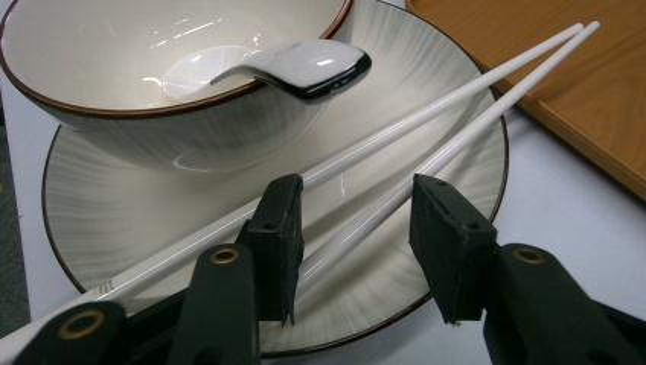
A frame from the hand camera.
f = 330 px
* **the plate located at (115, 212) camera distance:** 5.3 in
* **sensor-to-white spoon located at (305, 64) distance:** 2.5 in
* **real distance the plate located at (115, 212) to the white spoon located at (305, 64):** 4.4 in
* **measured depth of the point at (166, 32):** 5.7 in
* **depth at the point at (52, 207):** 4.6 in
